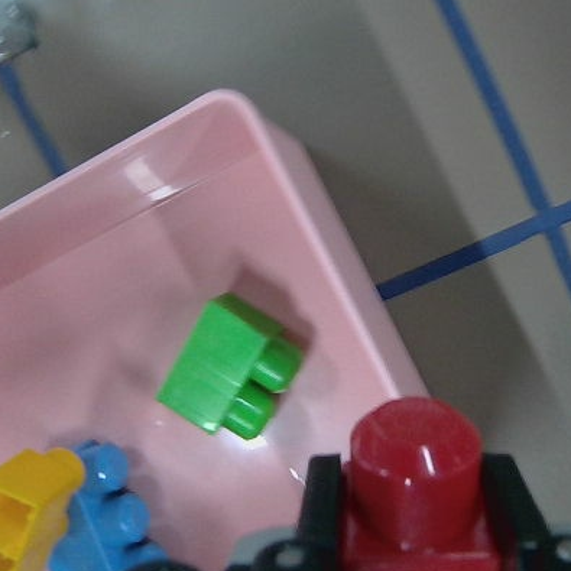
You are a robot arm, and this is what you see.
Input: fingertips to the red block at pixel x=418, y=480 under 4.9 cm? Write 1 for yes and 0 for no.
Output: 1
